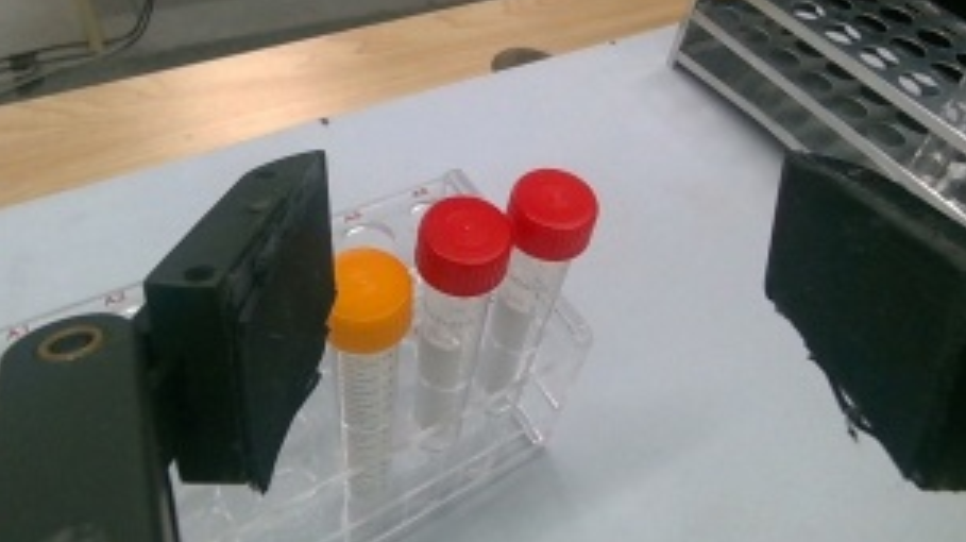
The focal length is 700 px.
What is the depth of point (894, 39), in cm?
35.0
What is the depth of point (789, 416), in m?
0.274
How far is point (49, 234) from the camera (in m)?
0.292
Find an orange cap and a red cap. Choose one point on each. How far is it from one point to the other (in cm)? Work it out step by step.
Orange cap: at (371, 310), depth ≈ 14.1 cm
Red cap: at (463, 227), depth ≈ 15.1 cm
Offset across the image ≈ 2.5 cm
Depth offset = 15.1 − 14.1 = 1.0 cm
Total distance = √(offset across the image² + depth offset²) = √(2.5² + 1.0²) = 2.7 cm
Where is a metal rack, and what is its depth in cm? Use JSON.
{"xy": [827, 49], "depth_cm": 34.4}
